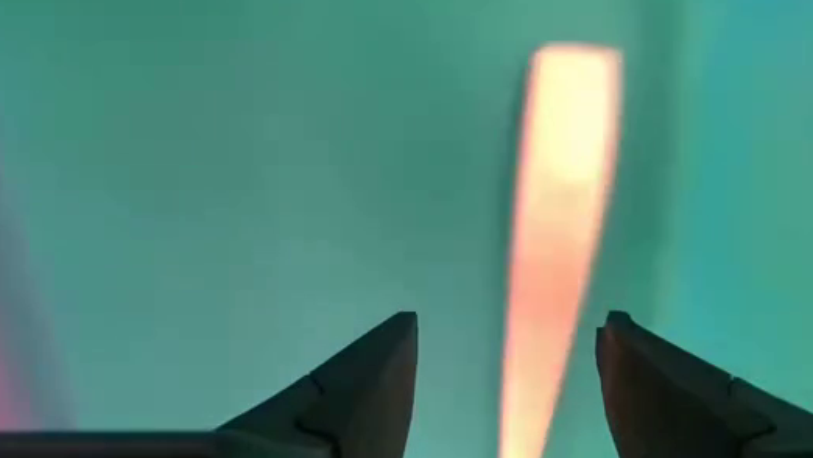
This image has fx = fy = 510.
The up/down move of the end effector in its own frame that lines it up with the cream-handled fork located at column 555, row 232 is 0.016 meters up.
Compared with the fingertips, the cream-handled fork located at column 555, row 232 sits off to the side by 0.013 meters right.
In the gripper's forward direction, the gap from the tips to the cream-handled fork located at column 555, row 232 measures 0.022 meters.
